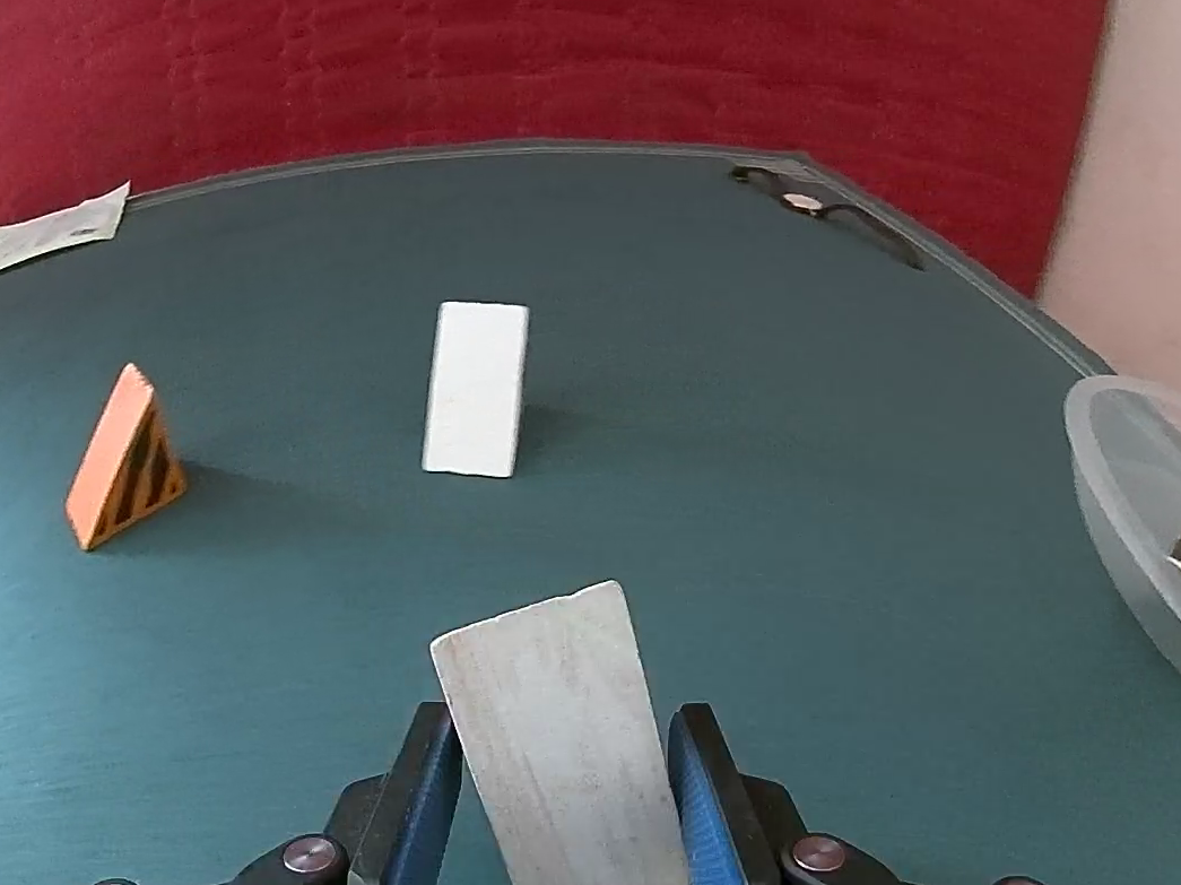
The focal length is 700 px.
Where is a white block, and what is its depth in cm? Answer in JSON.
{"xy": [545, 686], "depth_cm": 9.6}
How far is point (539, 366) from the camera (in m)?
0.277
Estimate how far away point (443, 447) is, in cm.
22.3
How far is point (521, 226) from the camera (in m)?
0.384
